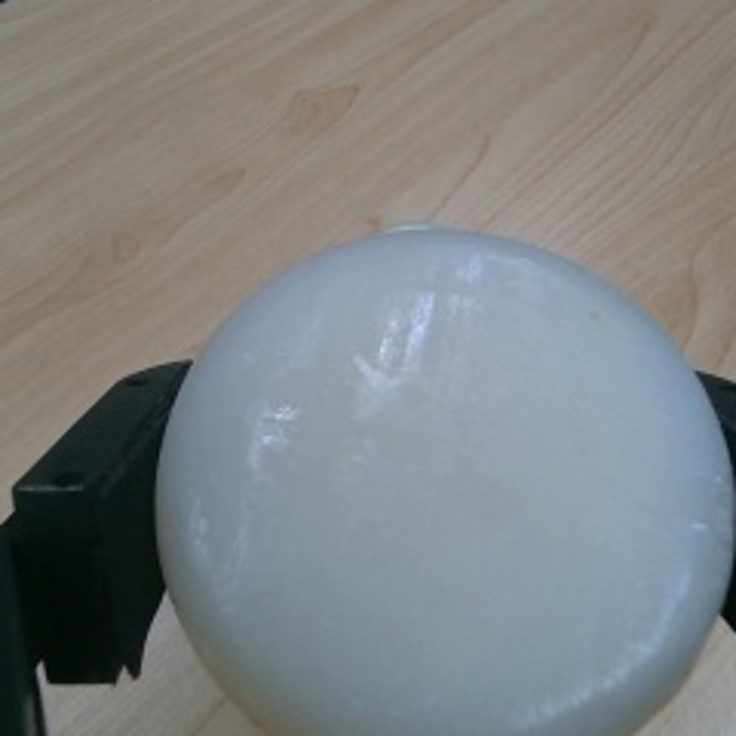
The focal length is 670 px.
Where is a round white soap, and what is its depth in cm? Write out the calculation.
Pixel: (449, 498)
Edges: (161, 483), (731, 483)
Size in the image = 731 - 161 = 570 px
True size ~ 6.2 cm
Distance = focal length * true size / size in the image = 670 * 6.2 / 570 = 7.3 cm
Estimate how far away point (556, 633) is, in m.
0.064
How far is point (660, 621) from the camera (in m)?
0.065
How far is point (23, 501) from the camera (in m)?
0.066
